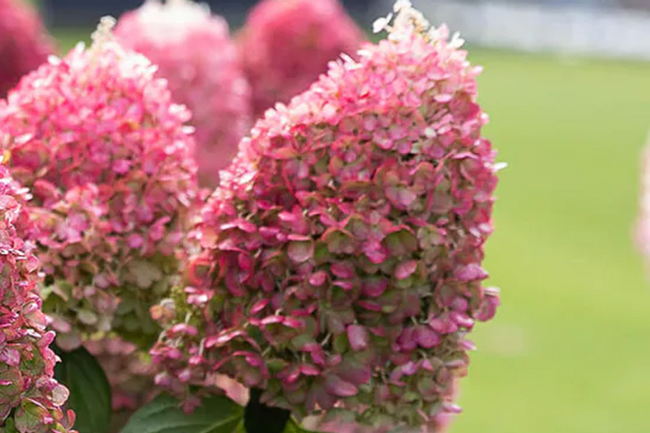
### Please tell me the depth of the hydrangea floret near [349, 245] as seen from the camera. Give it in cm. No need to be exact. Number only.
102

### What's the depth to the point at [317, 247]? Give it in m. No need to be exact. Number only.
1.02

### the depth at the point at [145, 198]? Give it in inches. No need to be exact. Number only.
44

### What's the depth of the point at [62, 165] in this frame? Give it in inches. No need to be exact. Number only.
44

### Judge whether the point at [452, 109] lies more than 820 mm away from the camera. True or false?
True

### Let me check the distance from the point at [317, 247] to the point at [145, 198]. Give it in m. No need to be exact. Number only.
0.12

